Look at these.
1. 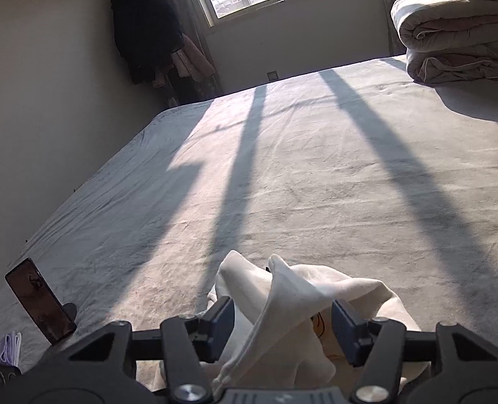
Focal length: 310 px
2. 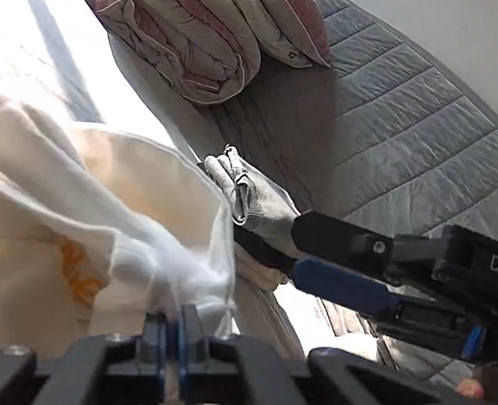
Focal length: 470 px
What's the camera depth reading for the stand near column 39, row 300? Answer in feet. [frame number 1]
1.5 feet

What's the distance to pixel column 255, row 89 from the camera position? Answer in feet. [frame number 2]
4.3 feet

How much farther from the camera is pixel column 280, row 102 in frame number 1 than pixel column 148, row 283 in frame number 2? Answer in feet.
3.1 feet

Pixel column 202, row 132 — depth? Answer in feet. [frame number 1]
3.8 feet

